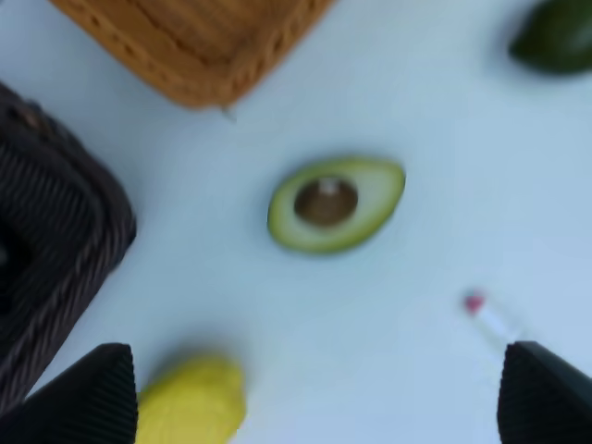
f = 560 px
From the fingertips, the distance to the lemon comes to 23 cm.
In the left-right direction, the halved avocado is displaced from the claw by 2 cm right.
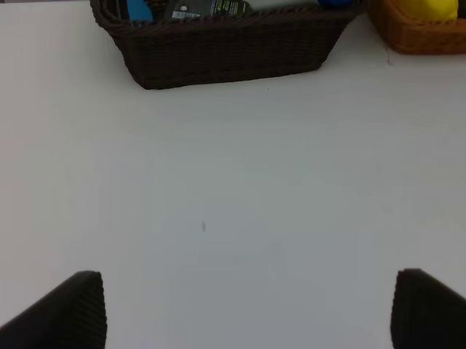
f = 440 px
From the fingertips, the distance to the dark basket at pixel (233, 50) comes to 42 cm.
